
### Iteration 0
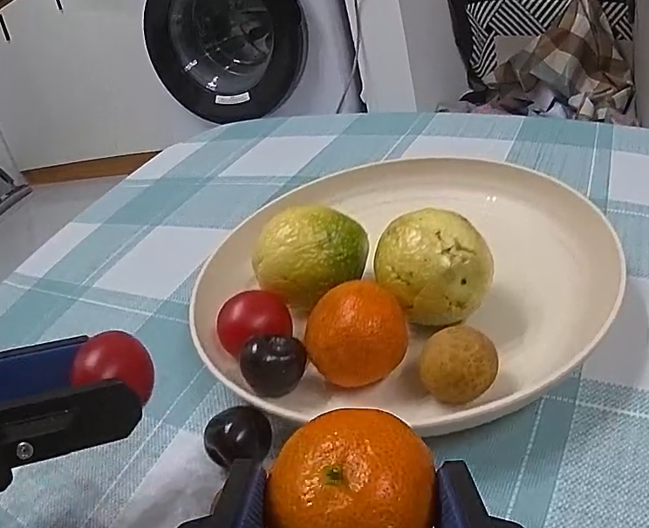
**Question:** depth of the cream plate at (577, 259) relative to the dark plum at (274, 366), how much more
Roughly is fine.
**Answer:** The gap is 0.03 m.

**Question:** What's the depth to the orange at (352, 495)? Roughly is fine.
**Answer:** I'd say 0.10 m.

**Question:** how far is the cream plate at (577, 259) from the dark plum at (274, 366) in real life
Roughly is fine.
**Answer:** 0.15 m or so.


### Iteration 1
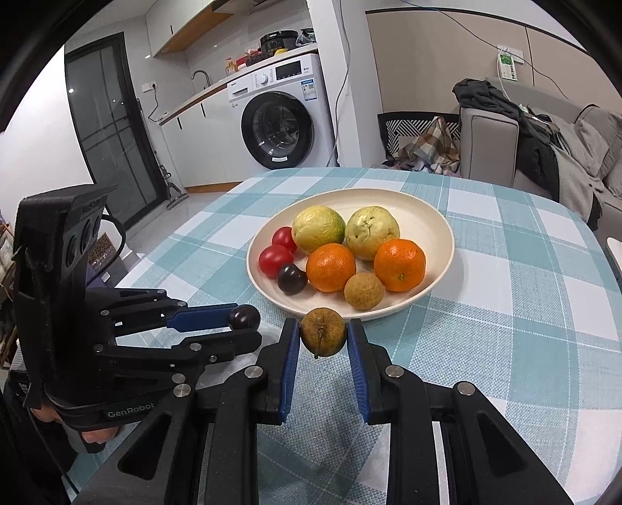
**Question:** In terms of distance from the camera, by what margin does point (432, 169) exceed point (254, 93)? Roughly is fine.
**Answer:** Roughly 0.17 m farther from the camera.

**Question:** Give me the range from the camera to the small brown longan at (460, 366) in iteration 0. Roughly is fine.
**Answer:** 0.18 m.

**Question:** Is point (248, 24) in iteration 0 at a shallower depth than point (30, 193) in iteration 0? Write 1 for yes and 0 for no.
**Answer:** 1

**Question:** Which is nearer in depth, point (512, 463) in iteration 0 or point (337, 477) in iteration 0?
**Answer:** Point (337, 477) in iteration 0.

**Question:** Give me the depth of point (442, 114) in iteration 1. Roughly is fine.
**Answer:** About 1.10 m from the camera.

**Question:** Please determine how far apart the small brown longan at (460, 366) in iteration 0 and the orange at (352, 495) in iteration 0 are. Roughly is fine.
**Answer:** Roughly 0.09 m.

